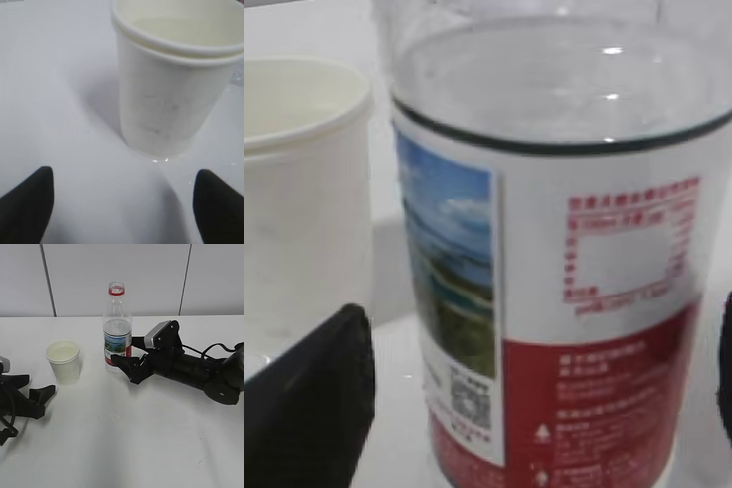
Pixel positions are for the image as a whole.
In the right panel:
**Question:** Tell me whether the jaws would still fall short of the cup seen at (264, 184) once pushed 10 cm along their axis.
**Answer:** no

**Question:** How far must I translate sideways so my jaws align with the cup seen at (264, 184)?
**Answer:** left by 9.0 cm

